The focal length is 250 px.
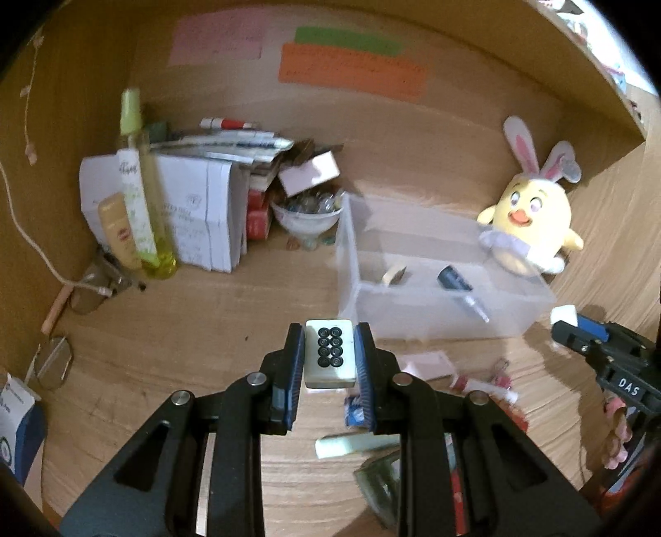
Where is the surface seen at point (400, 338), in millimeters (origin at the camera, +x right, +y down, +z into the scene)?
(72, 74, 246)

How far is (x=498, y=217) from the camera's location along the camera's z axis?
0.372 m

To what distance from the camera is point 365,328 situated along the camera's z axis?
112mm

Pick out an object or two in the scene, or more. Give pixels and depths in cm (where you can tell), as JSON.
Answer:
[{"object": "bowl", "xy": [308, 219], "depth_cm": 31.2}, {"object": "white mahjong tile", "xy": [329, 355], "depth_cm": 11.7}, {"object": "tall yellow-green bottle", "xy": [143, 194], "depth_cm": 19.5}, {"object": "clear plastic bin", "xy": [512, 322]}]

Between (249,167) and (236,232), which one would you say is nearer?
(249,167)

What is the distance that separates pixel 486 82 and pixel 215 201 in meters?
0.442

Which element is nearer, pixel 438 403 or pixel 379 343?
pixel 438 403

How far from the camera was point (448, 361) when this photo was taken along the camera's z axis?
22.5 cm

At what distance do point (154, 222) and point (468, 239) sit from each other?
420 millimetres

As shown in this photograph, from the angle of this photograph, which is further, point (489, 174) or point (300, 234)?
point (489, 174)

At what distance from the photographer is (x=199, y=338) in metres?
0.213

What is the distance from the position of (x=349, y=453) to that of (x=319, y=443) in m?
0.029

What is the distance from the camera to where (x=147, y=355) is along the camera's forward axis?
18.4 centimetres

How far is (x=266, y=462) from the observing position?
0.140 metres

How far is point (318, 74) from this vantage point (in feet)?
0.923

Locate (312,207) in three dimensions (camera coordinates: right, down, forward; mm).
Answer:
(-22, -75, 315)

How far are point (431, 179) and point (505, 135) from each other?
0.581 ft

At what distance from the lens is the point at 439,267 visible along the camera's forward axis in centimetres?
35.3
